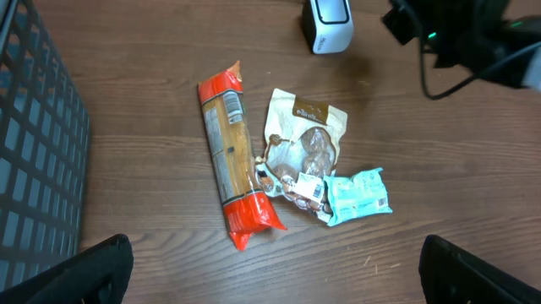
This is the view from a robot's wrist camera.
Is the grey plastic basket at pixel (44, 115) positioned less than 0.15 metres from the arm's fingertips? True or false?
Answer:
False
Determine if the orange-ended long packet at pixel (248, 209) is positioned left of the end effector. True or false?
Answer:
True
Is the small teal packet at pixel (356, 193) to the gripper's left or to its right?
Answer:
right
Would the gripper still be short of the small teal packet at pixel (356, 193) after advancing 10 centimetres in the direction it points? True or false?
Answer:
True
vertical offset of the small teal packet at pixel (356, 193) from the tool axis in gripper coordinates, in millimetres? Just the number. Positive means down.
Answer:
191
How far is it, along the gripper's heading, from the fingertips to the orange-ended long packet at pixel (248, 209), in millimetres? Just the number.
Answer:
243
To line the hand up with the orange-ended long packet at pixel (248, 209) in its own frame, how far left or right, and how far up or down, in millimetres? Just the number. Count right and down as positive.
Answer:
[-32, 172]
